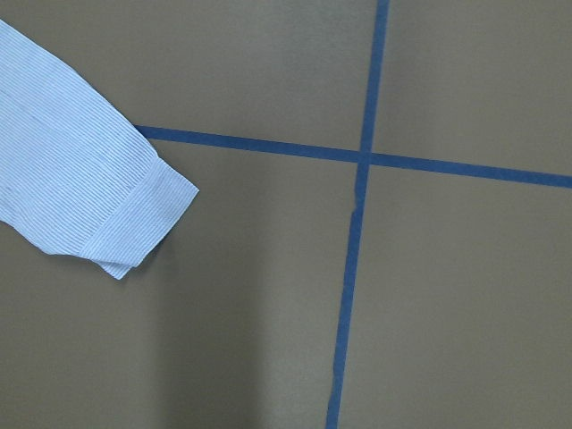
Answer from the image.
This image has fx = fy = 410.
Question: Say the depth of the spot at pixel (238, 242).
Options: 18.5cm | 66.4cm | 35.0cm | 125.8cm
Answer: 35.0cm

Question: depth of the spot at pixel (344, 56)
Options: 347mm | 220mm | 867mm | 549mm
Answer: 347mm

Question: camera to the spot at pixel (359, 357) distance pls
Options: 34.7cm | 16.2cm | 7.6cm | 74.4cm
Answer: 34.7cm

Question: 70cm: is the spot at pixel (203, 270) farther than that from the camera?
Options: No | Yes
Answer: No

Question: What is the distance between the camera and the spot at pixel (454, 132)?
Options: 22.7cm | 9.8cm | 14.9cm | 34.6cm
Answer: 34.6cm

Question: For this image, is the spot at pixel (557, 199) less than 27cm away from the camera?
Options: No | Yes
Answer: No

